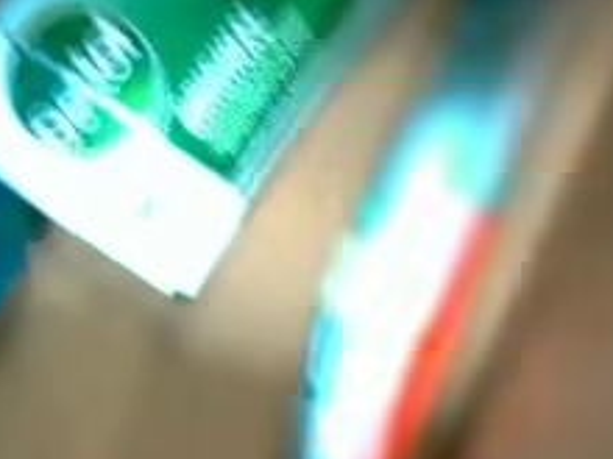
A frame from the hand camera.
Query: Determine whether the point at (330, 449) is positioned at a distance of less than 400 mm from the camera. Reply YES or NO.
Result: YES
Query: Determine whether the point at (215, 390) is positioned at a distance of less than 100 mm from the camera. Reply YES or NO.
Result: NO
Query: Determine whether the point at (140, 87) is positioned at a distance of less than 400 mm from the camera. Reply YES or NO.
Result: YES
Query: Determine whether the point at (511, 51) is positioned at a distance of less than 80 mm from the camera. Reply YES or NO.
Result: NO
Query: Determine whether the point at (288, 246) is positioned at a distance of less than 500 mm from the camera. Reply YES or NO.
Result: YES
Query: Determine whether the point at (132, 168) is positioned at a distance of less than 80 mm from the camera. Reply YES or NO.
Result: NO
